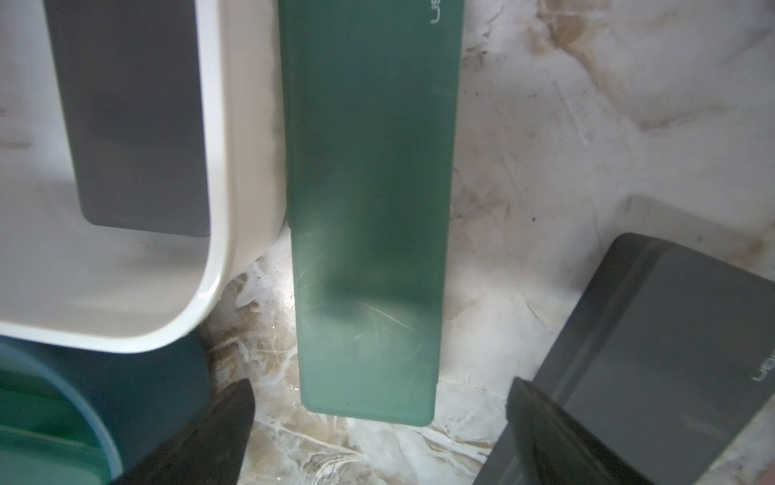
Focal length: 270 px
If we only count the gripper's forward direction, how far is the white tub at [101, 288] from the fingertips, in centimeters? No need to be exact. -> 4
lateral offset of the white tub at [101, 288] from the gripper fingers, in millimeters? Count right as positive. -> -127
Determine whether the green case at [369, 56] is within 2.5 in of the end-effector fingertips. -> No.
